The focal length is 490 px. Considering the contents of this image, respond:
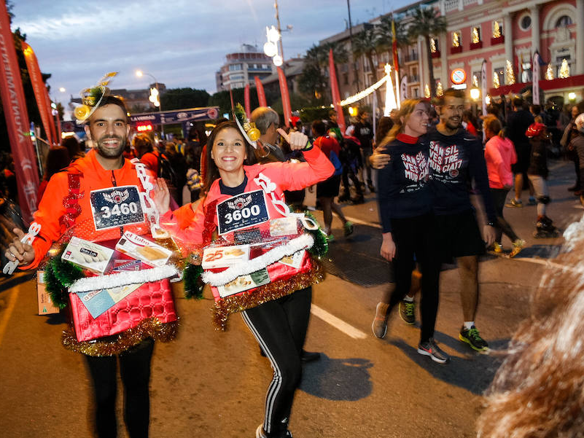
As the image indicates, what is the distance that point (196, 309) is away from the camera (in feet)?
19.5

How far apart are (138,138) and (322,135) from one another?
337 centimetres

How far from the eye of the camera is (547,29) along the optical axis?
39165 mm

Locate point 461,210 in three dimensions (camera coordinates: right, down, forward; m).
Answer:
(1.38, -0.07, 4.04)

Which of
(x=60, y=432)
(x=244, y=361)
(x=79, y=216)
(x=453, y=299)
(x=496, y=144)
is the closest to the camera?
(x=79, y=216)

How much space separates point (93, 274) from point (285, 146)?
12.0m

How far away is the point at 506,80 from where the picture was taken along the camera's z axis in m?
41.8

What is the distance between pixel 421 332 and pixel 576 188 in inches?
307

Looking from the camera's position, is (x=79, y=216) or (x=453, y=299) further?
(x=453, y=299)

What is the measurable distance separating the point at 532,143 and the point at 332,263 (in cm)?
395

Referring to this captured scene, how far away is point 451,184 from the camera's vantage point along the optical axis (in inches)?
160

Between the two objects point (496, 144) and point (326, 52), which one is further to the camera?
point (326, 52)

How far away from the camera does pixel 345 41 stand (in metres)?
65.5

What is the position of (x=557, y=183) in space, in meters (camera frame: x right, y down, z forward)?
(6.51, -0.88, 12.19)

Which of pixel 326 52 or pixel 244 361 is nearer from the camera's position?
pixel 244 361

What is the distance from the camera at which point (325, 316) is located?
526 cm

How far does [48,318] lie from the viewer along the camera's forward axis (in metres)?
6.12

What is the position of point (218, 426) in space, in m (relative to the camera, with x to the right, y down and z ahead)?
(-0.51, 1.43, 3.39)

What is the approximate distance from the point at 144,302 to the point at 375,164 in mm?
2118

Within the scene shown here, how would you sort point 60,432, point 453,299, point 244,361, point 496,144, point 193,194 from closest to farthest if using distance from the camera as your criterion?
point 60,432 → point 244,361 → point 453,299 → point 496,144 → point 193,194

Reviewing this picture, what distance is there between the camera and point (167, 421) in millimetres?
3508

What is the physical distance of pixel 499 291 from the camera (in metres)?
5.44

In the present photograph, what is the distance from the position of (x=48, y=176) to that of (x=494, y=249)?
5.78 m
